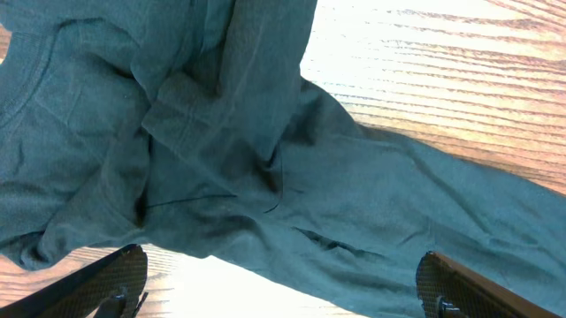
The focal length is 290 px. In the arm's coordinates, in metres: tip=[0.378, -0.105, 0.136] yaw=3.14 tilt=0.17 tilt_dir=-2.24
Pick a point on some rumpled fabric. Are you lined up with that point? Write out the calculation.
Rumpled fabric: pixel (222, 159)
Spot straight below the gripper: (265, 151)
Error right in the picture: about -0.031 m
Error up in the picture: about -0.003 m
Picture right, in the arm's axes = (cos(yaw), sin(yaw)) = (cos(3.14), sin(3.14)) = (-1.000, 0.002)
Picture up, in the arm's axes = (-sin(yaw), cos(yaw)) = (-0.002, -1.000)
Move = error right * picture right + error up * picture up = -0.031 * (-1.000, 0.002) + (-0.003) * (-0.002, -1.000) = (0.031, 0.003) m
Target = tip + move = (0.378, -0.105) + (0.031, 0.003) = (0.409, -0.102) m
Distance to move = sqrt(0.031^2 + 0.003^2) = 0.031 m
Lined up (within 0.02 m)? 0.031 >= 0.02, so no
